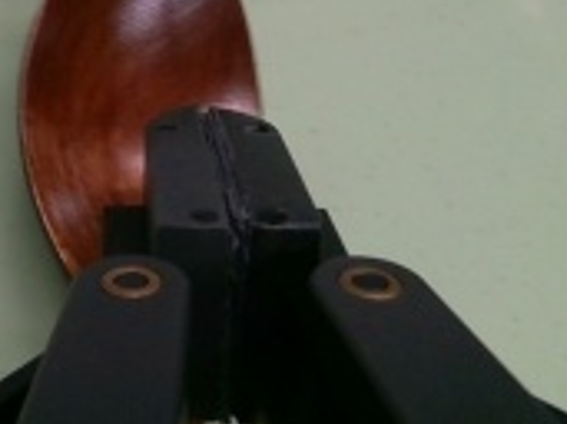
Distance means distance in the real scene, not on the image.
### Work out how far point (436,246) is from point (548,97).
Just about 5.5 centimeters.

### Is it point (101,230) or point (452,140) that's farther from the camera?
Point (452,140) is the more distant one.

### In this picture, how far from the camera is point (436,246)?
The camera is 14.7 centimeters from point (436,246).

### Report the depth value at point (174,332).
I'd say 6.4 centimeters.

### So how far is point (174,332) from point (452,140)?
That's roughly 10.8 centimeters.

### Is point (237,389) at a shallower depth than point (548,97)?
yes

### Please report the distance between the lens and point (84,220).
It's 9.3 centimeters away.

